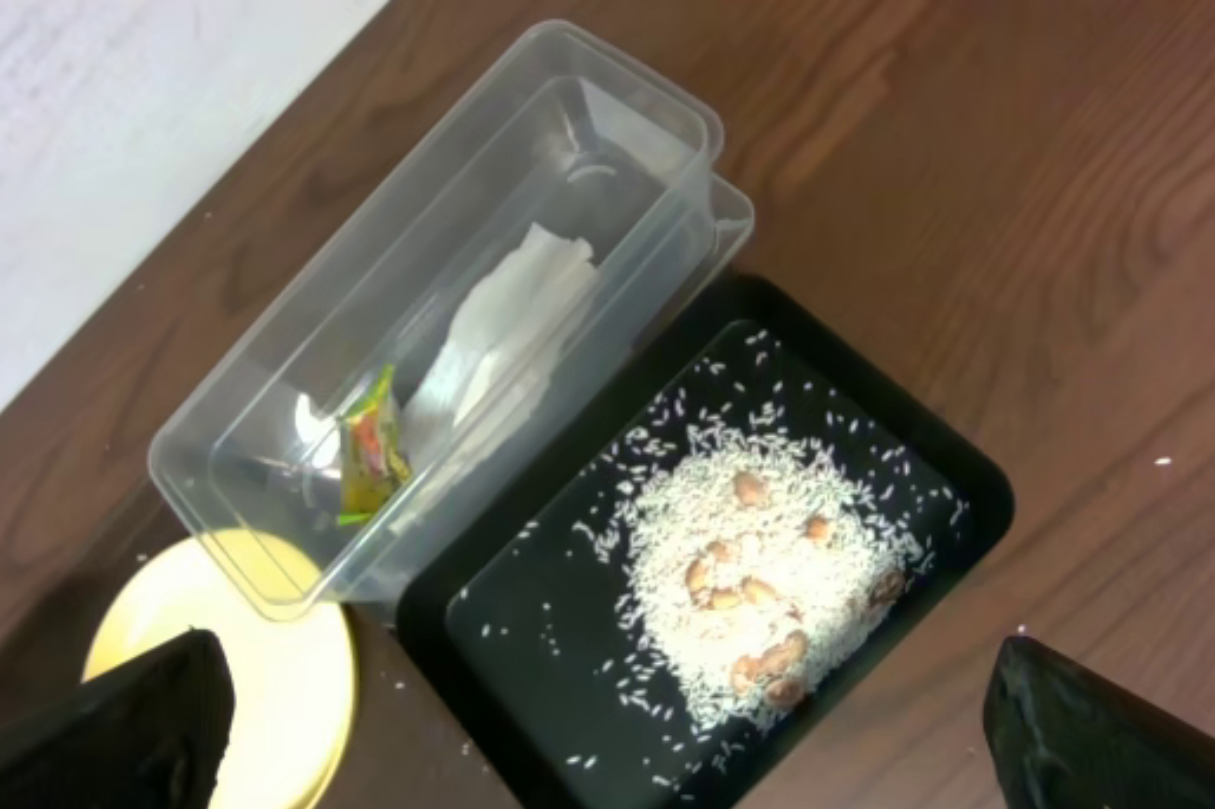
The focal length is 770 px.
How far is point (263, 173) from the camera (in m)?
0.56
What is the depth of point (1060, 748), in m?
0.08
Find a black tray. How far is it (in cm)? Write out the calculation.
Pixel: (514, 635)
Endpoints: (497, 769), (888, 378)
Size in pixels = √((888 - 497)² + (769 - 378)²) = 553 px
Real size ≈ 28.7 cm
Depth = focal length × real size / size in pixels = 770 × 28.7 / 553 = 40.0 cm
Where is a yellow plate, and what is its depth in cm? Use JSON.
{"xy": [291, 663], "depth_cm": 44.6}
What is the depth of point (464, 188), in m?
0.44
